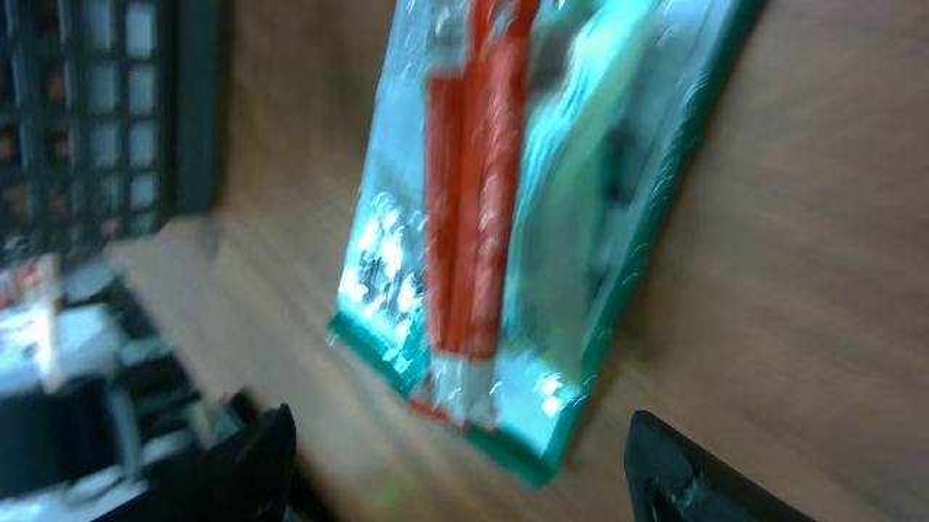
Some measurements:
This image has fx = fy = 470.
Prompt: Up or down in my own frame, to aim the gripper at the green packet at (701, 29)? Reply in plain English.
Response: In the tool frame, the vertical direction toward the green packet at (701, 29) is up.

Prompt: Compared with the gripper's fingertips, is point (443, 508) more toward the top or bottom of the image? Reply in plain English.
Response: Point (443, 508) is closer to the bottom edge than the gripper's fingertips.

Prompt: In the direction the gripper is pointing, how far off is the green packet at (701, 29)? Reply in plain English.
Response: The axial distance from the jaws to the green packet at (701, 29) is 3.0in.

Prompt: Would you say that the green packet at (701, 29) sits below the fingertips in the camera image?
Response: No.

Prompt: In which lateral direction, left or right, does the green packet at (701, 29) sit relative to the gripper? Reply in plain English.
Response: The side of the gripper that the green packet at (701, 29) is on is the right.

